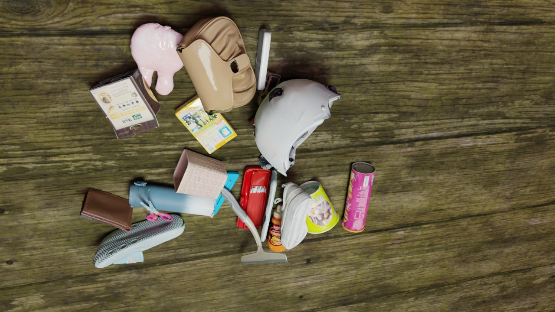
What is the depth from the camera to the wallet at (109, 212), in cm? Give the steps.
Edge pixels: (83, 201), (132, 216)
Actual size across the line of sight ≈ 12.6 cm
Size in pixels = √((132 − 83)² + (216 − 201)²) = 51 px
Focal length ≈ 400 px
Distance from the camera = focal length × actual size / size in pixels = 400 × 12.6 / 51 = 98.8 cm
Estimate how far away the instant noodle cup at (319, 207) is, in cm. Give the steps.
Edge pixels: (313, 180), (323, 232)
Actual size across the line of sight ≈ 15.4 cm
Size in pixels = √((323 − 313)² + (232 − 180)²) = 53 px
Distance from the camera = focal length × actual size / size in pixels = 400 × 15.4 / 53 = 116.2 cm
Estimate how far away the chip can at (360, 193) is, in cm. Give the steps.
Edge pixels: (364, 161), (353, 232)
Actual size across the line of sight ≈ 21.5 cm
Size in pixels = √((364 − 353)² + (232 − 161)²) = 72 px
Distance from the camera = focal length × actual size / size in pixels = 400 × 21.5 / 72 = 119.4 cm
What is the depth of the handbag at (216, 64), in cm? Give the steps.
Edge pixels: (199, 20), (240, 107)
Actual size across the line of sight ≈ 21.0 cm
Size in pixels = √((240 − 199)² + (107 − 20)²) = 96 px
Distance from the camera = focal length × actual size / size in pixels = 400 × 21.0 / 96 = 87.5 cm
